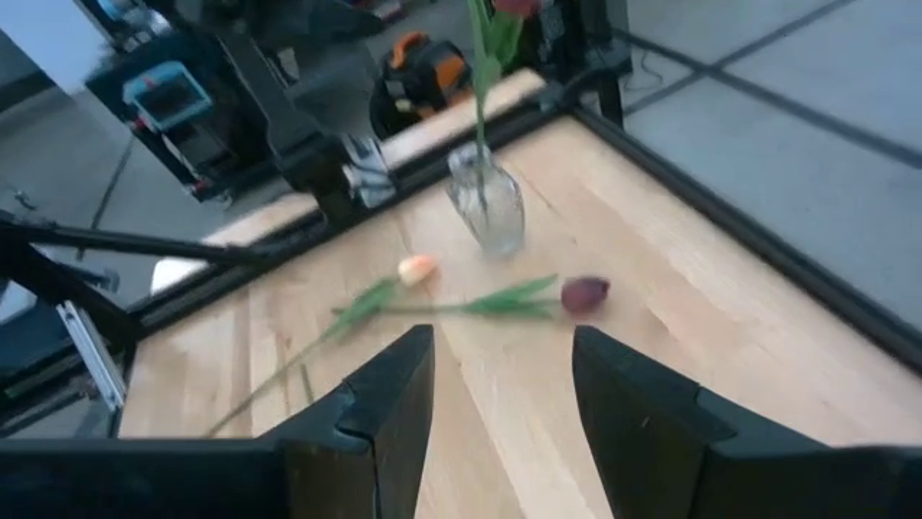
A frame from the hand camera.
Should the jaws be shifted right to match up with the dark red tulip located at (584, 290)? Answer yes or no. Yes.
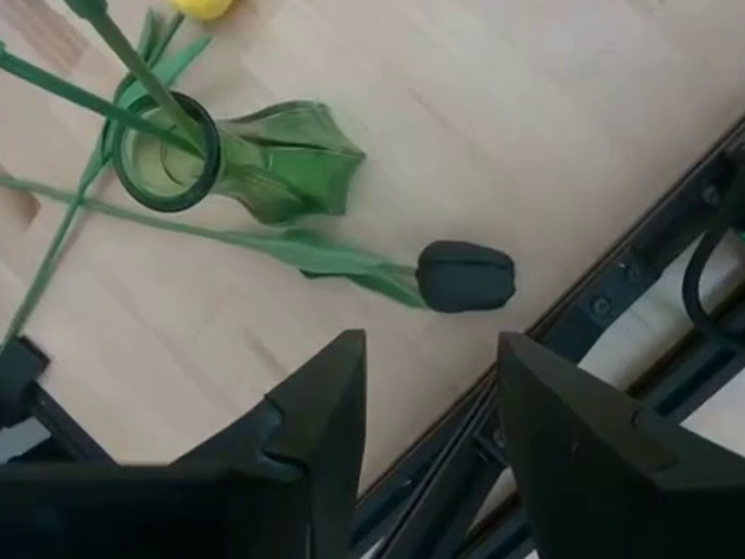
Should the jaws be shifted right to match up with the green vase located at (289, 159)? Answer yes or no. No.
